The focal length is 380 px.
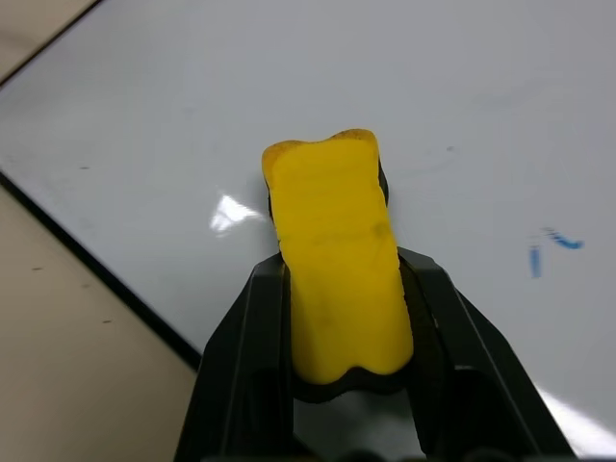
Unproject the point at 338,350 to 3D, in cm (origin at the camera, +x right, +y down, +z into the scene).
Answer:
(0.8, 2.6, 8.1)

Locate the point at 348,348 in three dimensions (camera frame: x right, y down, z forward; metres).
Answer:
(0.010, 0.025, 0.081)

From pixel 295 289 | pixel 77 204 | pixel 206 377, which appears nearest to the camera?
pixel 206 377

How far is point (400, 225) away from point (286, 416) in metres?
0.072

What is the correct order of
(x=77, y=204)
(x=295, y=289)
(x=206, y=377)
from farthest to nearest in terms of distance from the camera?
(x=77, y=204) → (x=295, y=289) → (x=206, y=377)

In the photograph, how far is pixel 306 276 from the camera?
8.8cm

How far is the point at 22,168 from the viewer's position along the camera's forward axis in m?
0.150

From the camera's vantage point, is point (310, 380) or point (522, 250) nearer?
point (310, 380)

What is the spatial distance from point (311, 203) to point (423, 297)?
3.7cm

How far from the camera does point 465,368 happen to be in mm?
62

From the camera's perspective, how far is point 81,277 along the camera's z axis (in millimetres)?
122

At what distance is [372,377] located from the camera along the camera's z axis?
0.261 feet

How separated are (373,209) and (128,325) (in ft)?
0.258

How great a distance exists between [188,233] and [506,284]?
9.9 centimetres

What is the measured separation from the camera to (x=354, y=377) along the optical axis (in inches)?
3.16

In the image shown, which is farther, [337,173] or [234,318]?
[337,173]

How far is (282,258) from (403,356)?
1.43 inches

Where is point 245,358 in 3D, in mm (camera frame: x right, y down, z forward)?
(-10, 22, 64)

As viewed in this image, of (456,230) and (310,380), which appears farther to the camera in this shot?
(456,230)

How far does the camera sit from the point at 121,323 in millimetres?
112

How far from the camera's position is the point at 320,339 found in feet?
0.271

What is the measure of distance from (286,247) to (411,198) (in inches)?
2.05

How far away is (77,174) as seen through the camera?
14.5 centimetres
